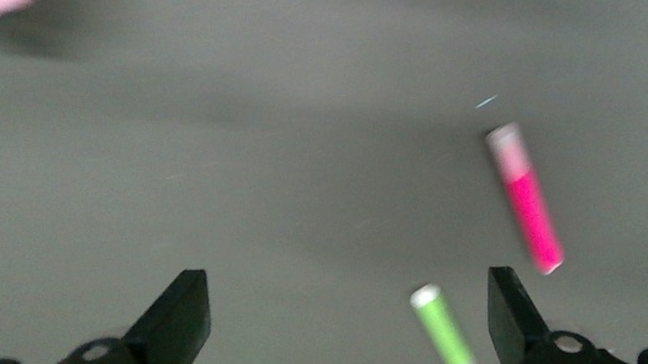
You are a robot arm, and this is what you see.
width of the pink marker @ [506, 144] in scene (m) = 0.02
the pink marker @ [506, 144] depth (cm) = 32
